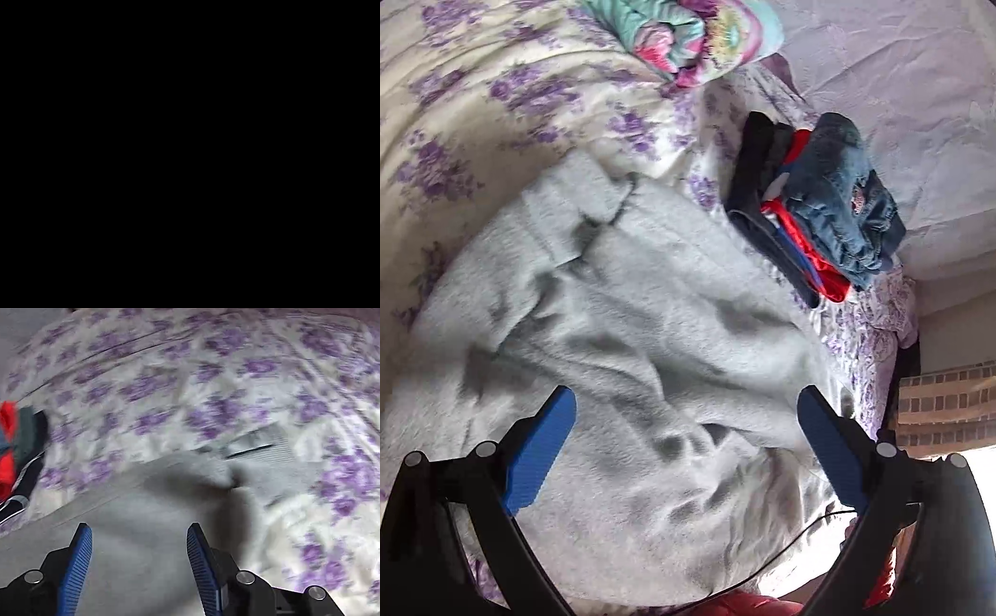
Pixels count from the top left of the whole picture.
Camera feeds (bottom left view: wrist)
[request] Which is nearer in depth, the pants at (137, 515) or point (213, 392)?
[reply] The pants at (137, 515) is the nearer one.
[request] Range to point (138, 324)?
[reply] It's 43.2 centimeters away.
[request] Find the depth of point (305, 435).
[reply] About 22.7 centimeters from the camera.
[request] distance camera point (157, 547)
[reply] It's 20.8 centimeters away.
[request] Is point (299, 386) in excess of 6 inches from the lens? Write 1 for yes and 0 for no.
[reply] 1
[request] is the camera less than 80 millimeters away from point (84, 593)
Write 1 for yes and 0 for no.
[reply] 0
